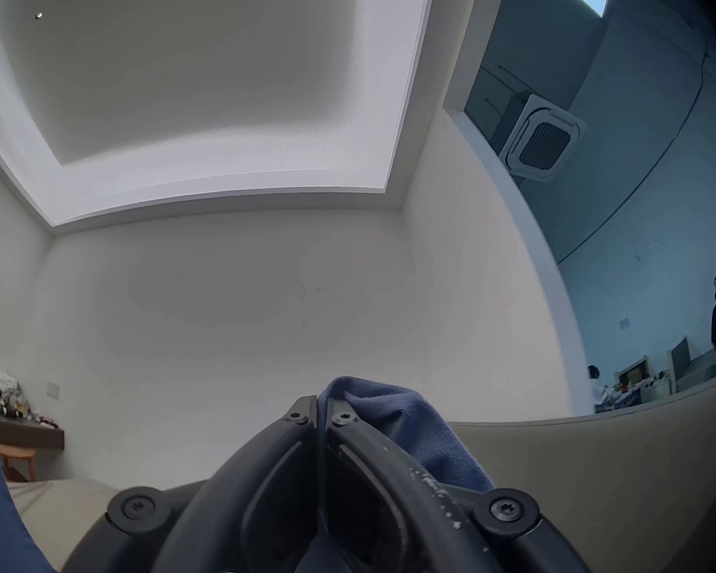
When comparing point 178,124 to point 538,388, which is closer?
point 538,388

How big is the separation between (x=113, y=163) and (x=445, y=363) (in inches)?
98.88

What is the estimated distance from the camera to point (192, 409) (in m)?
1.041

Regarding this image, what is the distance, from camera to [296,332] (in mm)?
1312

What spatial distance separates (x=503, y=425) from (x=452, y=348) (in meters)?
0.485

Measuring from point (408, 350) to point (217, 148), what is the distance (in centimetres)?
170.1

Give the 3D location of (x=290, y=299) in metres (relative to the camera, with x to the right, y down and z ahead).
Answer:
(-0.368, 0.072, 1.388)

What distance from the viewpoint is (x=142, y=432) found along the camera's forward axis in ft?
3.007

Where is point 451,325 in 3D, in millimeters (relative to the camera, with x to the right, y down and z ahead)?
(428, 173, 1143)

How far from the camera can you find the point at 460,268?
1.068 meters

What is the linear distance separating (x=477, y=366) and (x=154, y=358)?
1.589 m

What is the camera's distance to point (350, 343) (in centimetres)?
132.6

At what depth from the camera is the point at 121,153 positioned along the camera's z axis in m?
1.150

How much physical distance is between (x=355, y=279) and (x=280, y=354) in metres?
0.591

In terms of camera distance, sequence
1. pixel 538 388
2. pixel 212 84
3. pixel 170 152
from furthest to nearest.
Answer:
pixel 170 152 → pixel 212 84 → pixel 538 388

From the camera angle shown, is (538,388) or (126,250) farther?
(126,250)

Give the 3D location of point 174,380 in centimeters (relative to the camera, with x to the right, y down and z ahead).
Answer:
(-94.8, 50.2, 108.3)

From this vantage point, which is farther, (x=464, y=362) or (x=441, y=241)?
(x=441, y=241)

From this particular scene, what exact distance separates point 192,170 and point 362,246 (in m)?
1.321

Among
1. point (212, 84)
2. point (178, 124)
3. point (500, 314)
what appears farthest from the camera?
point (178, 124)

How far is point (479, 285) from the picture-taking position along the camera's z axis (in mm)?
926

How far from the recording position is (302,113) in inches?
50.71

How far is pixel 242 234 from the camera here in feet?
5.040
